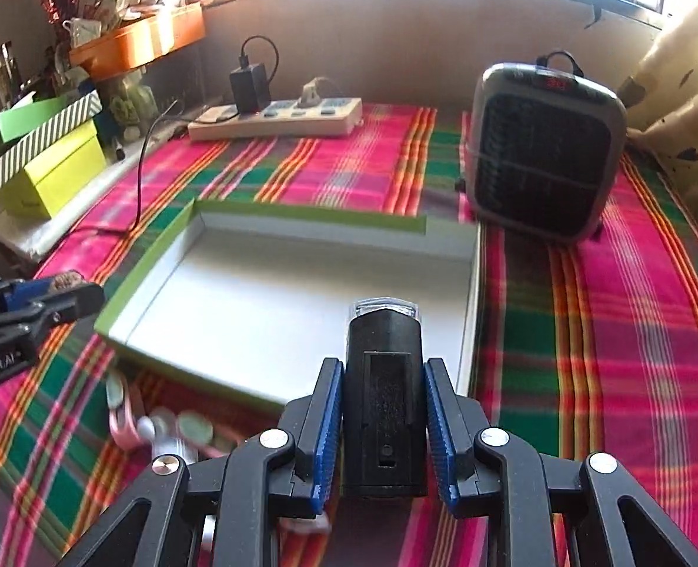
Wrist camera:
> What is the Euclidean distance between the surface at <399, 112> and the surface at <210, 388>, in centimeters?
42.8
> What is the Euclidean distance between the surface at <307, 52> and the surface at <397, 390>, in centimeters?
60.2
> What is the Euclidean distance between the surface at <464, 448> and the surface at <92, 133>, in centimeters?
63.4
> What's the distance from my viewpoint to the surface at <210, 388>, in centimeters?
19.1
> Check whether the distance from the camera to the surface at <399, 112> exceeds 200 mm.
yes
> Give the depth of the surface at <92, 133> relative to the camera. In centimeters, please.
43.5
